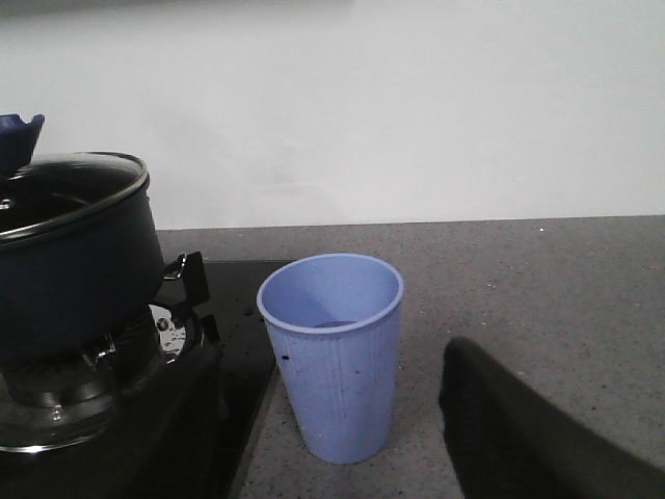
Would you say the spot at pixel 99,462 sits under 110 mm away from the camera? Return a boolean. true
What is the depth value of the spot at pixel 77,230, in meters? 0.290 m
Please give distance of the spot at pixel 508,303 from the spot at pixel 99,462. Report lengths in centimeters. 41.6 cm
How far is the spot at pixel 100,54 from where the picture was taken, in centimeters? 58.0 cm
